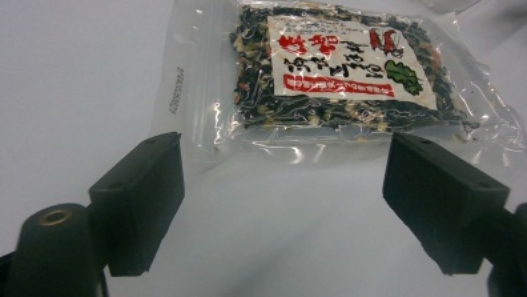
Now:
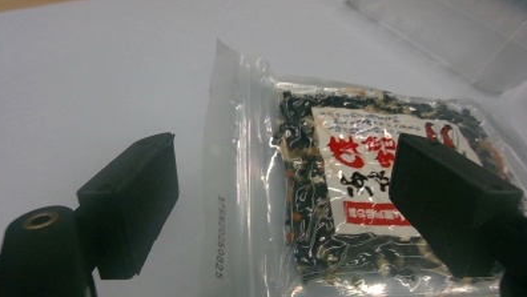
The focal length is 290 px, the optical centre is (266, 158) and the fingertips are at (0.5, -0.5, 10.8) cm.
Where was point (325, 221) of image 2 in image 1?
[267, 89]
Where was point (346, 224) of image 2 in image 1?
[284, 89]
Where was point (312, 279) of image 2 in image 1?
[252, 125]
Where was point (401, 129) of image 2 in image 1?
[346, 31]
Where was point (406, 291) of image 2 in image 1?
[332, 138]
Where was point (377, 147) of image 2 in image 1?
[321, 41]
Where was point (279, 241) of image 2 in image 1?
[227, 100]
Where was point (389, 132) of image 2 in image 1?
[334, 32]
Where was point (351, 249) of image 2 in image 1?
[287, 106]
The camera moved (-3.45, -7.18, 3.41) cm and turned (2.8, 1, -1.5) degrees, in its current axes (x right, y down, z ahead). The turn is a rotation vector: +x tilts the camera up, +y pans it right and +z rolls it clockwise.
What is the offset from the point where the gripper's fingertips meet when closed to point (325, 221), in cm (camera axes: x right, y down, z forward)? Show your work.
Same point in image 1: (267, 89)
Lens distortion: small
With the camera's turn undone = (267, 89) rotated by (-2.8, -1, 1.5) degrees = (264, 104)
Shift in y = 104 - 221 = -117 px
Pixels from centre = 104 - 158 = -54 px
Depth = (focal length · move down - pixels from centre · move ahead) / shift = (290 · (-7.18) - (-54) · 3.41) / (-117) = (-2082.2 - (-184.14)) / (-117) = -1898.06 / (-117) = 16.2 cm
Right of the camera = (x - centre x) · depth / focal length = (325 - 266) · 16.2 / 290 = 3.3 cm
Down from the camera = (y - centre y) · depth / focal length = (221 - 158) · 16.2 / 290 = 3.5 cm
Offset = (right, down, depth) - fingertips = (3.3, 3.5, 16.2) - (0.5, -0.5, 10.8) = (2.8, 4.0, 5.4) cm
Would the fingertips close on that exact spot? no
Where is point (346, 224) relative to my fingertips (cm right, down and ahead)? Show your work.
Same point in image 1: (284, 89)
Lens distortion: small
With the camera's turn undone = (284, 89) rotated by (-2.8, -1, 1.5) degrees = (280, 104)
Shift in y = 104 - 224 = -120 px
Pixels from centre = 104 - 158 = -54 px
Depth = (focal length · move down - pixels from centre · move ahead) / shift = (290 · (-7.18) - (-54) · 3.41) / (-120) = (-2082.2 - (-184.14)) / (-120) = -1898.06 / (-120) = 15.8 cm
Right of the camera = (x - centre x) · depth / focal length = (346 - 266) · 15.8 / 290 = 4.4 cm
Down from the camera = (y - centre y) · depth / focal length = (224 - 158) · 15.8 / 290 = 3.6 cm
Offset = (right, down, depth) - fingertips = (4.4, 3.6, 15.8) - (0.5, -0.5, 10.8) = (3.9, 4.1, 5.0) cm
Would the fingertips close on that exact spot? no
